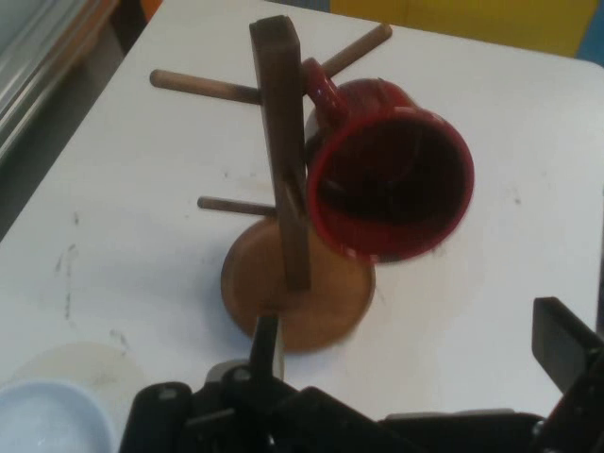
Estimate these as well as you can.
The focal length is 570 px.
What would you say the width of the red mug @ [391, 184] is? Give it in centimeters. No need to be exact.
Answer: 9
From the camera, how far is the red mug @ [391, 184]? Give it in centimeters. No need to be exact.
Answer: 41
